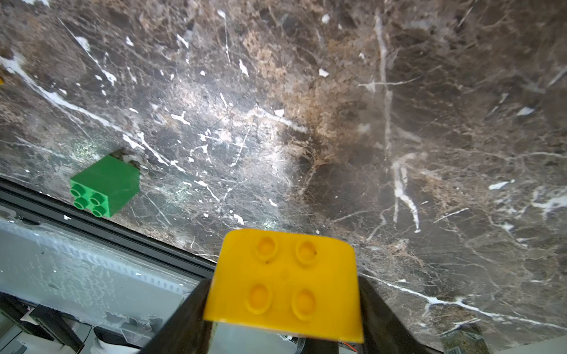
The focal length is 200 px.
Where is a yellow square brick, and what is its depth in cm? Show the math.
Location: (284, 286)
Endpoints: (214, 273), (358, 292)
Span in pixels = √((358 − 214)² + (292 − 273)²) = 145 px
Actual span ≈ 5.7 cm
Depth = focal length × actual span ÷ span in pixels = 200 × 5.7 ÷ 145 = 7.9 cm
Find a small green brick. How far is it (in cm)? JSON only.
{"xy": [105, 186], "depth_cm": 17.4}
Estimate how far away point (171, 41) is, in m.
0.130
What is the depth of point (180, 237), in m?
0.257
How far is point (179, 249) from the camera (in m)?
0.278
